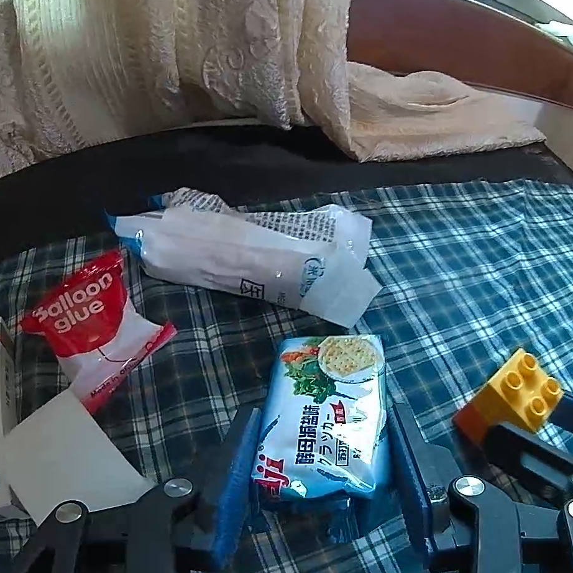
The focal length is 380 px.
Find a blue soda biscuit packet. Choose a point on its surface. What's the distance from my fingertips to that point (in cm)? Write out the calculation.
Where the fingertips would meet: pixel (325, 413), depth ≈ 13.1 cm
Blue soda biscuit packet: pixel (325, 403), depth ≈ 11.2 cm
Forward = object depth − fingertip depth = 11.2 − 13.1 = -1.9 cm
Right of the fingertips ≈ 0.0 cm
Down from the fingertips ≈ -0.8 cm
Straight-line distance = √(forward² + right² + down²) = √((-1.9)² + 0.0² + (-0.8)²) = 2.1 cm
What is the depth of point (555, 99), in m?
0.488
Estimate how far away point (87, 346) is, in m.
0.144
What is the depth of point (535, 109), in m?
0.497
